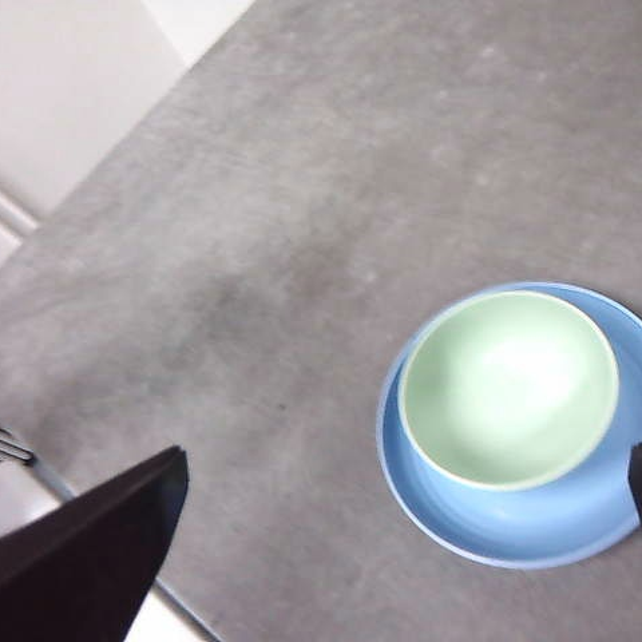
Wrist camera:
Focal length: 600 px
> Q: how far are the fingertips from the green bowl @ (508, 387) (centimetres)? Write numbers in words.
Thirty-two centimetres
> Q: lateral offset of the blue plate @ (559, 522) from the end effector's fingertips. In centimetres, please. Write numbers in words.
Right nine centimetres
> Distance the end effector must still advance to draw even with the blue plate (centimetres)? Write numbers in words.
Twenty centimetres
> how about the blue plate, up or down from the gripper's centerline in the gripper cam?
Down
